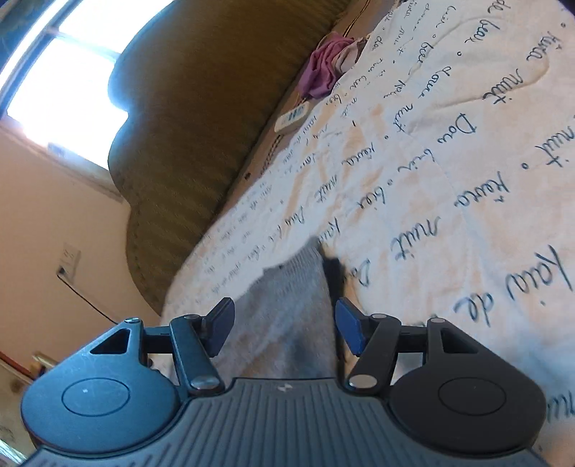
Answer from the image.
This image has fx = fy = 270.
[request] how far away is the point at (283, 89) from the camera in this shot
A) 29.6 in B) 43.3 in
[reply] B) 43.3 in
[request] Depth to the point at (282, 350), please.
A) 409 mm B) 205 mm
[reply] B) 205 mm
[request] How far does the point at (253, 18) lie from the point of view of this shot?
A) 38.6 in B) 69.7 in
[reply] A) 38.6 in
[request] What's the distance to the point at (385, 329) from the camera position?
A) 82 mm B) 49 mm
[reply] A) 82 mm
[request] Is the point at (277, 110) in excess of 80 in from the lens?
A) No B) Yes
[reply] A) No
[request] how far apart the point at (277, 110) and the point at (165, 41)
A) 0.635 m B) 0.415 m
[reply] A) 0.635 m
